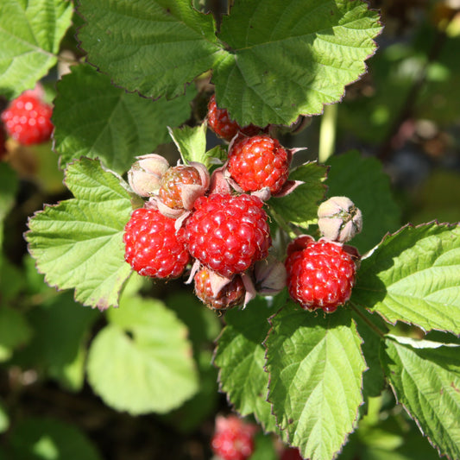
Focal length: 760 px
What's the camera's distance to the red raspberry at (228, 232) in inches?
4.9 in
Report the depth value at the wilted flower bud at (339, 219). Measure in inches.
5.4 in
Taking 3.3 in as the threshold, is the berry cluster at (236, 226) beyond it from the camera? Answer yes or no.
Yes
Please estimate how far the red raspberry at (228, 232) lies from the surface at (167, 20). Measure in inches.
1.9 in
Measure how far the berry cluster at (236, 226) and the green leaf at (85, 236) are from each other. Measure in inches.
1.6 in
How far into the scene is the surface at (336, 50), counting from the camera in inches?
5.6 in
